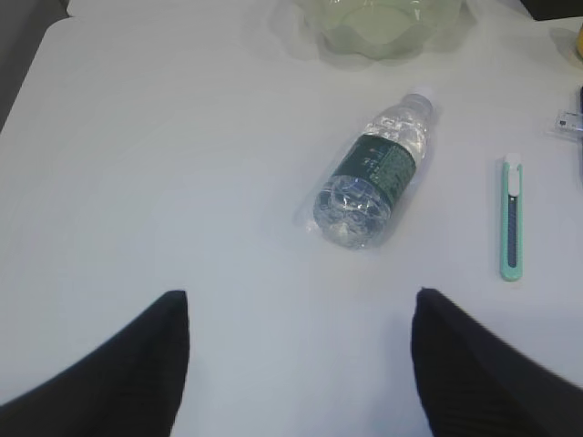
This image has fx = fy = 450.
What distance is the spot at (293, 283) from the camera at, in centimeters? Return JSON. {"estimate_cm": 37}
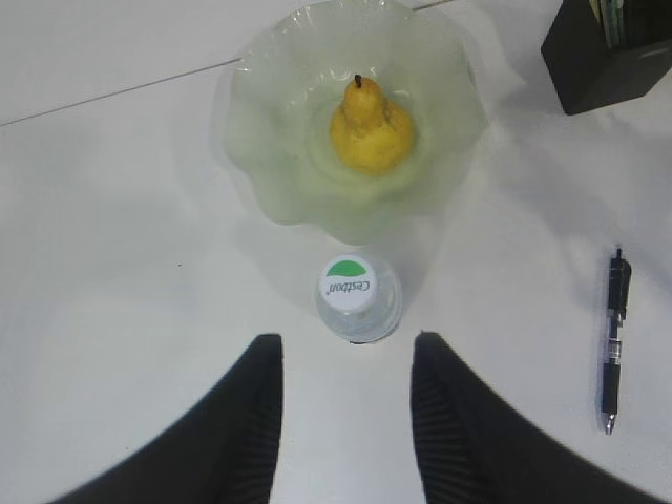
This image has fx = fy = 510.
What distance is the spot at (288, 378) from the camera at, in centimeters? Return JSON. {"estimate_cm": 44}
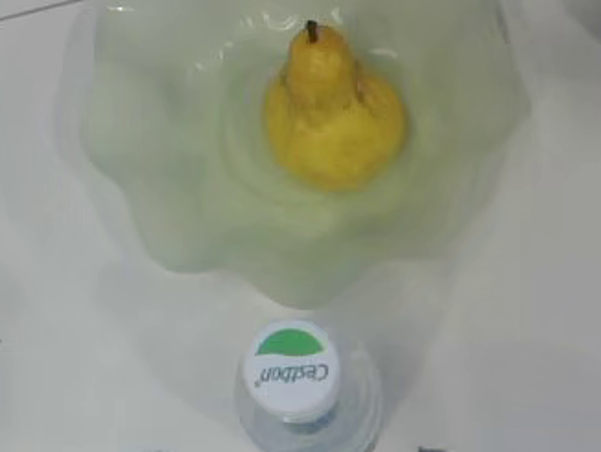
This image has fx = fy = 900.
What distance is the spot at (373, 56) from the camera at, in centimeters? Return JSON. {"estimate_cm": 51}
